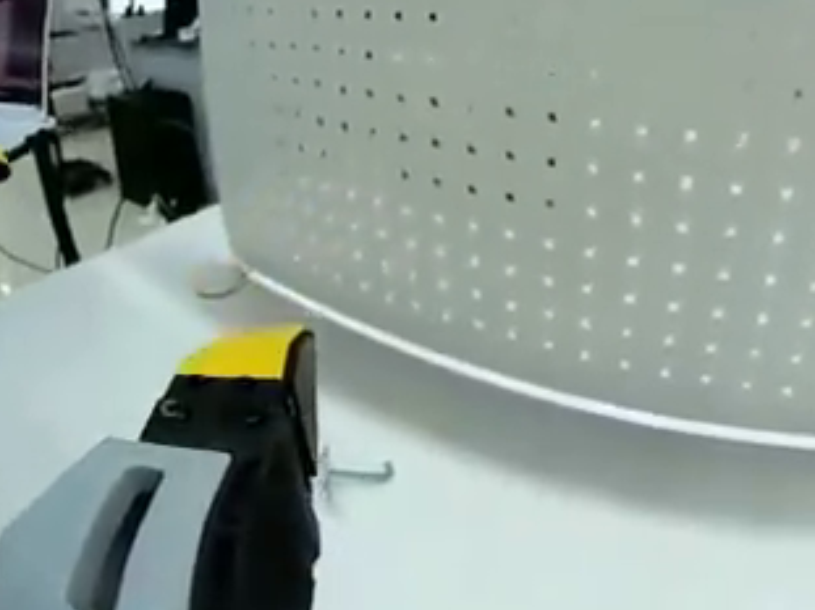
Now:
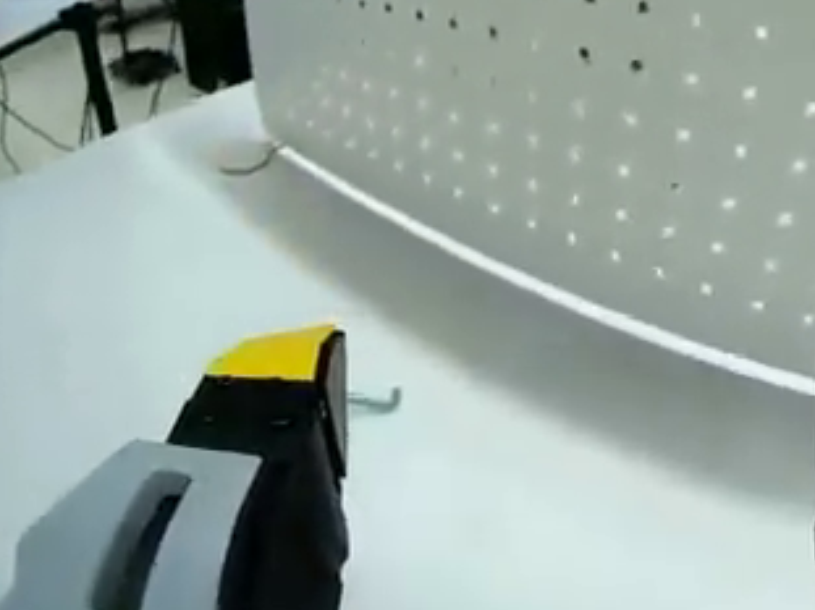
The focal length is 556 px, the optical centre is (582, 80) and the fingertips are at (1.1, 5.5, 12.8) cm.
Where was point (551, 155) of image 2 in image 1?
[490, 271]
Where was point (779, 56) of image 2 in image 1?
[657, 191]
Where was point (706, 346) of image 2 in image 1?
[626, 409]
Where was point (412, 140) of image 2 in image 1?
[373, 264]
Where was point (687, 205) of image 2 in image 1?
[598, 303]
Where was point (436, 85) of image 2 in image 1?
[391, 220]
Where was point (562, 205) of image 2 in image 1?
[501, 310]
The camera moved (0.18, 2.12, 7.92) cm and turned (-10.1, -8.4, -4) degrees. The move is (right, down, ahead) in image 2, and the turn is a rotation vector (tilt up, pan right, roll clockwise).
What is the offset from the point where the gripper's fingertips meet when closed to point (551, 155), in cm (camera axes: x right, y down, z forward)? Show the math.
Same point in image 1: (490, 271)
Lens distortion: too large to triangulate
Estimated depth ≈ 27.4 cm
Right of the camera = (x − centre x) × depth ÷ focal length = (551 − 582) × 27.4 ÷ 556 = -1.5 cm
Down from the camera = (y − centre y) × depth ÷ focal length = (155 − 80) × 27.4 ÷ 556 = 3.7 cm
Offset = (right, down, depth) − fingertips = (-1.5, 3.7, 27.4) − (1.1, 5.5, 12.8) = (-2.6, -1.8, 14.6) cm
Between the fingers? no
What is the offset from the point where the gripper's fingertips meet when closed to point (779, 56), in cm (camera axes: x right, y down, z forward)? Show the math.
Same point in image 1: (657, 191)
Lens distortion: too large to triangulate
Estimated depth ≈ 20.4 cm
Right of the camera ≈ 7.6 cm
Down from the camera ≈ -0.9 cm
Offset = (right, down, depth) − fingertips = (7.6, -0.9, 20.4) − (1.1, 5.5, 12.8) = (6.5, -6.4, 7.6) cm
Between the fingers? no
